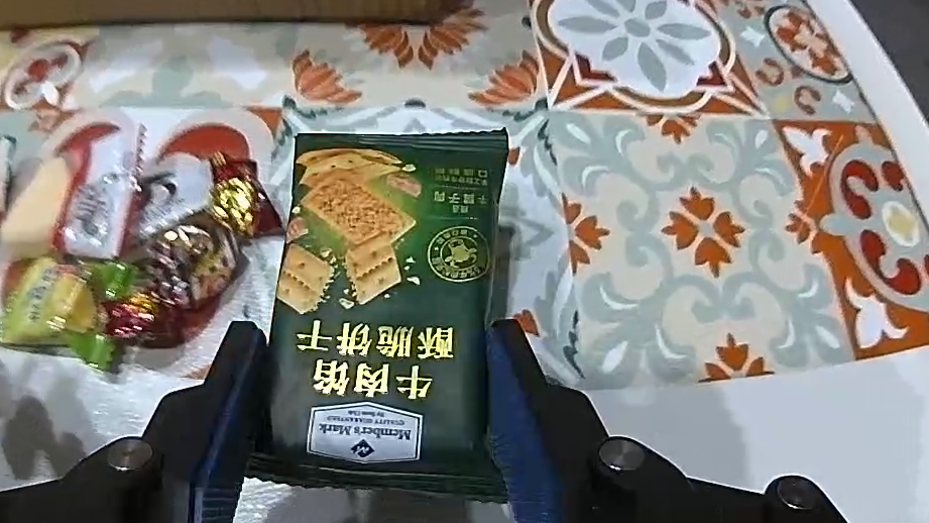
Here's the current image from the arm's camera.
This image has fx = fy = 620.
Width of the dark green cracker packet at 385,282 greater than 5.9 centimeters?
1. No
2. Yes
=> 1
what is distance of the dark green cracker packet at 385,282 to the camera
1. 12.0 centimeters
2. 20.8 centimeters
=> 1
